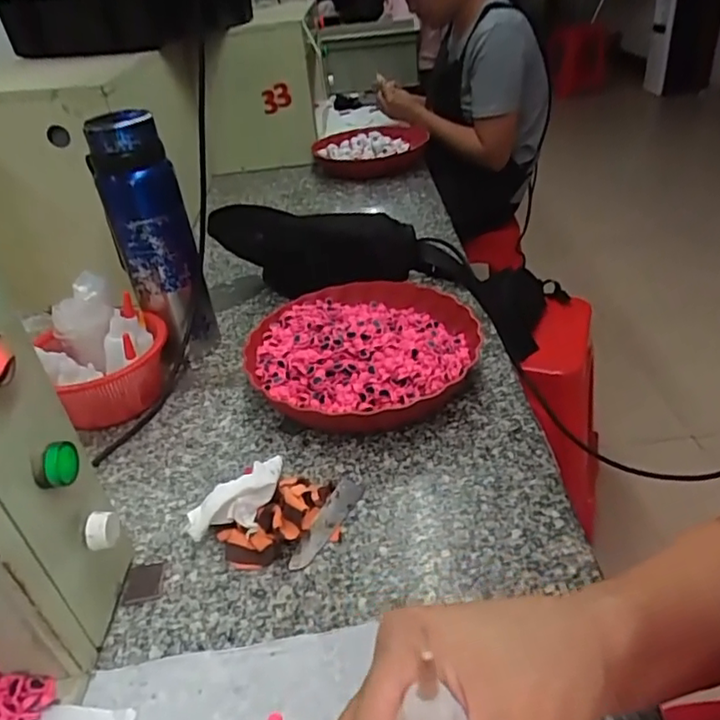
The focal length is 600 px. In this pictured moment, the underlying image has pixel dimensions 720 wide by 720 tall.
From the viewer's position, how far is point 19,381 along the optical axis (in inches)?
13.77

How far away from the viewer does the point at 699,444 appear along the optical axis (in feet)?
5.029

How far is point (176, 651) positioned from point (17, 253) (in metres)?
0.573

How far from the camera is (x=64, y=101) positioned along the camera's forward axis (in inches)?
26.96

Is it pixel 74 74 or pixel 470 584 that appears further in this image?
pixel 74 74

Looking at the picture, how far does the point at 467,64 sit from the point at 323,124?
562mm

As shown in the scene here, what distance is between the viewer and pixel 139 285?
2.208 feet

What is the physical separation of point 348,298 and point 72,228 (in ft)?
1.095

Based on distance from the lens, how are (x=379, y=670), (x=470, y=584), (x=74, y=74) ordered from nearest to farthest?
1. (x=379, y=670)
2. (x=470, y=584)
3. (x=74, y=74)

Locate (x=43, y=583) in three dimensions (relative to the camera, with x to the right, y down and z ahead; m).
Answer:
(-0.189, 0.133, 0.360)

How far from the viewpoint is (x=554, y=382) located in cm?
108.6

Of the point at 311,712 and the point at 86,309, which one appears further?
the point at 86,309

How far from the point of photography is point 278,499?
49.9cm

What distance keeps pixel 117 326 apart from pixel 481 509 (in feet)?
1.363

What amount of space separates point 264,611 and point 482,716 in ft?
0.924

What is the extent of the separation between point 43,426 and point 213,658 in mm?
191

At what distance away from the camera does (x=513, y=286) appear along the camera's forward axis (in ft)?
3.890

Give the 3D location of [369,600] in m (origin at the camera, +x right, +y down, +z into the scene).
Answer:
(0.007, 0.174, 0.434)

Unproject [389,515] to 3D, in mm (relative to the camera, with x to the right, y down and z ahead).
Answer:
(24, 129, 497)

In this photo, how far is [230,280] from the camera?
903mm

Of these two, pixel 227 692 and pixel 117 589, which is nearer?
pixel 227 692

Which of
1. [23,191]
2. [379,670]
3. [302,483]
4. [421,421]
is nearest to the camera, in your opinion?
[379,670]

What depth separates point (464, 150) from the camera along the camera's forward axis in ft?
4.400
